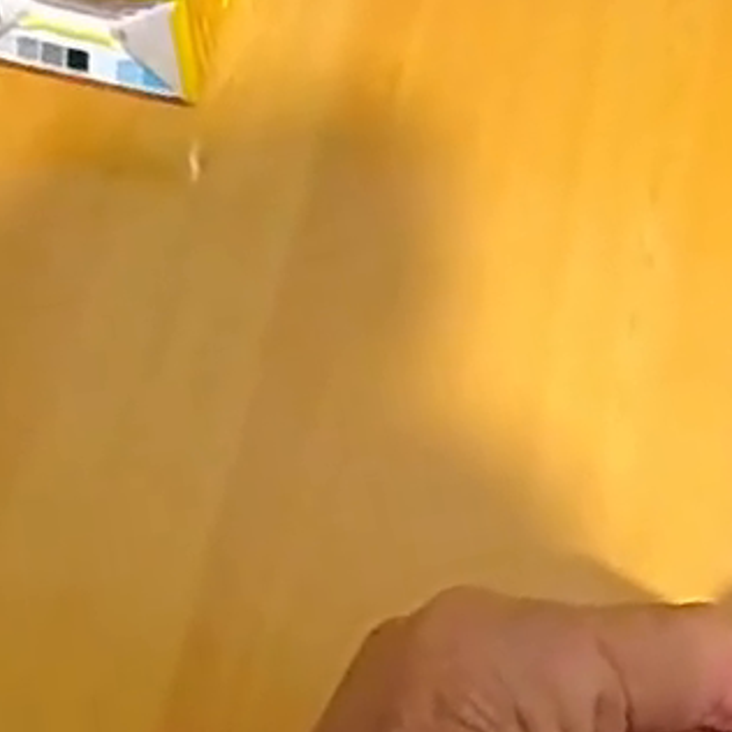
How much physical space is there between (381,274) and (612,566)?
8.6cm

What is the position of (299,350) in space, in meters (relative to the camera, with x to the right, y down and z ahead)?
(-0.015, -0.004, 0.328)

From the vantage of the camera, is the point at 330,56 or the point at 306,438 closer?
the point at 306,438

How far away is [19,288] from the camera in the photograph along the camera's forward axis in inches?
13.02

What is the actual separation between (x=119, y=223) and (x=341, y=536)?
0.096 meters

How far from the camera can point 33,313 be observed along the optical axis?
328 mm

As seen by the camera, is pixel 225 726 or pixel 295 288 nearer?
pixel 225 726

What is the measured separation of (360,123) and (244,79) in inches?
1.26

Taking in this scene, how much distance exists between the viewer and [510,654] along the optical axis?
8.77 inches

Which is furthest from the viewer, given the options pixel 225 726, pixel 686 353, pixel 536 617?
pixel 686 353

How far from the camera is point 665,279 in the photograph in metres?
0.339

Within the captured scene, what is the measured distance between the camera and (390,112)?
0.358 m

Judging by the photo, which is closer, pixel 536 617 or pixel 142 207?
pixel 536 617

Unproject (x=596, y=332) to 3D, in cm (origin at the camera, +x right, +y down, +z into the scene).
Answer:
(5.3, -0.8, 33.1)

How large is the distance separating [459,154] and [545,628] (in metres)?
0.156

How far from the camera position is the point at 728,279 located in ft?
1.116

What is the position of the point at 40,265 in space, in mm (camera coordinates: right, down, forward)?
(-78, -24, 334)

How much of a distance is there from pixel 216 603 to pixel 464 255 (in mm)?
102

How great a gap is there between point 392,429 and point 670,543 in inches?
2.56

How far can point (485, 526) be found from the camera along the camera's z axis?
31.0 centimetres

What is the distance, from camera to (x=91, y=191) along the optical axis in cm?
34.4

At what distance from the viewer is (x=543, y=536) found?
12.20 inches

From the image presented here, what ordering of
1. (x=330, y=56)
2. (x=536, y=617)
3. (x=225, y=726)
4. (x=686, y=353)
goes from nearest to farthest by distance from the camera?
(x=536, y=617), (x=225, y=726), (x=686, y=353), (x=330, y=56)
